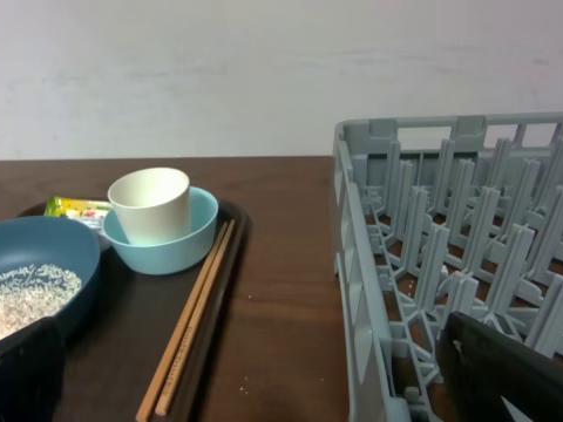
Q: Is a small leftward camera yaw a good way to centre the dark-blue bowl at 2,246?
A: yes
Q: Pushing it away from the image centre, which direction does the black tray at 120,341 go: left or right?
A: left
